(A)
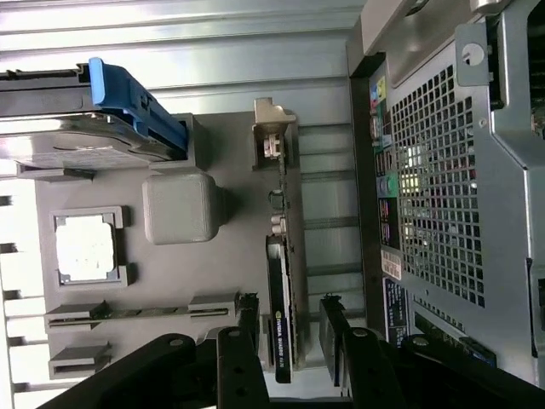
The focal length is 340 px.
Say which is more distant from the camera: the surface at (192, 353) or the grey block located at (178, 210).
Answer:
The grey block located at (178, 210)
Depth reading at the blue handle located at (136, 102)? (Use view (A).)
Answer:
136 millimeters
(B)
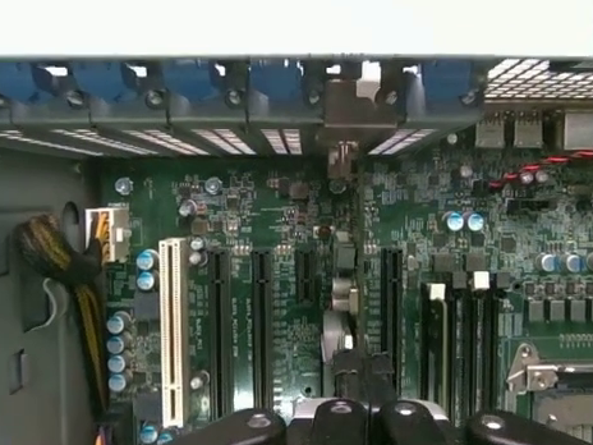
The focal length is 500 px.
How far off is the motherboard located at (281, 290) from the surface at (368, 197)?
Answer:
60 millimeters
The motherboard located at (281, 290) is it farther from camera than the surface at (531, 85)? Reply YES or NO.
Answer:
YES
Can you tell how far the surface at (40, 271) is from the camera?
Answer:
182 millimeters
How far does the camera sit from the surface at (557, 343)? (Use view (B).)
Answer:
239 millimeters
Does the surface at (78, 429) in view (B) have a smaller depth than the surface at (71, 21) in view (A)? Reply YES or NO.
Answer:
YES
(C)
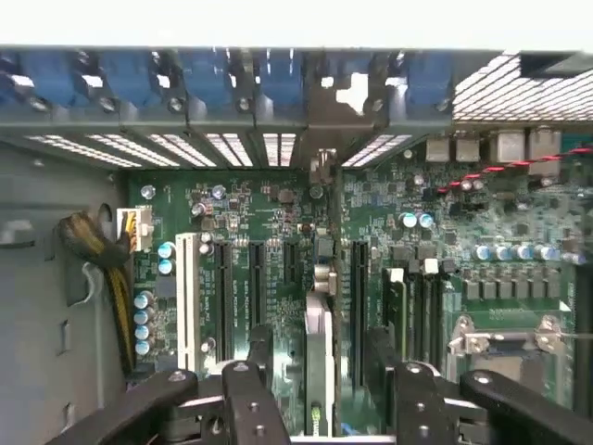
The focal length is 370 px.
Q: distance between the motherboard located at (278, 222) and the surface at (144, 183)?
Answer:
83 millimeters
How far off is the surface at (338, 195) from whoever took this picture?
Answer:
205 millimeters
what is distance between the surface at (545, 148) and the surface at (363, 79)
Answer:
143 millimeters
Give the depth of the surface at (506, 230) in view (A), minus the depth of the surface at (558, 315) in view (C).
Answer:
-102 millimeters
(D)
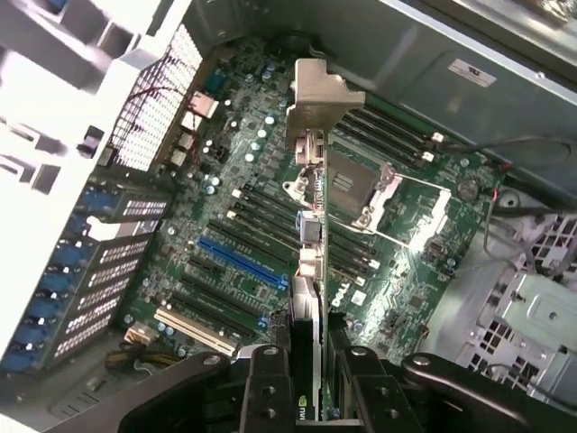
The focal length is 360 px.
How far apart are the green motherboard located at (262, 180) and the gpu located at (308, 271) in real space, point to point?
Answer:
213 millimeters
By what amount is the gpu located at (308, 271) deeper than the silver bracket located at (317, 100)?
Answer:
34 millimeters
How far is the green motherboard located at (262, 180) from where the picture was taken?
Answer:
352 millimeters
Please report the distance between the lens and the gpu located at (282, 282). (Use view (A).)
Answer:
203 millimeters
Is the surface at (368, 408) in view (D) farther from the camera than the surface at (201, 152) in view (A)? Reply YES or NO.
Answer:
NO
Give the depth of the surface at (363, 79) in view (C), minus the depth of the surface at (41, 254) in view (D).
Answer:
-94 millimeters
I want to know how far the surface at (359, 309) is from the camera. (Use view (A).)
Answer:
286 millimeters
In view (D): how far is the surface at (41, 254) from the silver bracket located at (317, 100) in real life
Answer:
187 millimeters
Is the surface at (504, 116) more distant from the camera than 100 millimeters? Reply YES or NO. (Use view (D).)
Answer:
YES
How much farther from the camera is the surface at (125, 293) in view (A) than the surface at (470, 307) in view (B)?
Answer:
39 millimeters
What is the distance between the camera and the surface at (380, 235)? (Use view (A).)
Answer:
268 millimeters
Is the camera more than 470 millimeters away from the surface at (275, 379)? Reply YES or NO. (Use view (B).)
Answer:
NO
